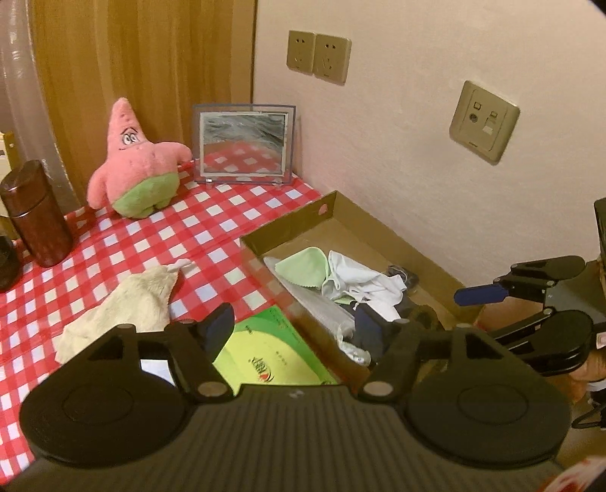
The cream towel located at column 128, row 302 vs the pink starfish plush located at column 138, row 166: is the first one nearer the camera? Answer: Yes.
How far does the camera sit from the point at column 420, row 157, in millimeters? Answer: 387
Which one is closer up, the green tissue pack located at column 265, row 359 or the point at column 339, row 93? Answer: green tissue pack located at column 265, row 359
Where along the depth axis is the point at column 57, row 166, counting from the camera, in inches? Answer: 16.9
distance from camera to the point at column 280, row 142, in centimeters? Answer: 55.6
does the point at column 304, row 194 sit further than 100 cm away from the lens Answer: No.
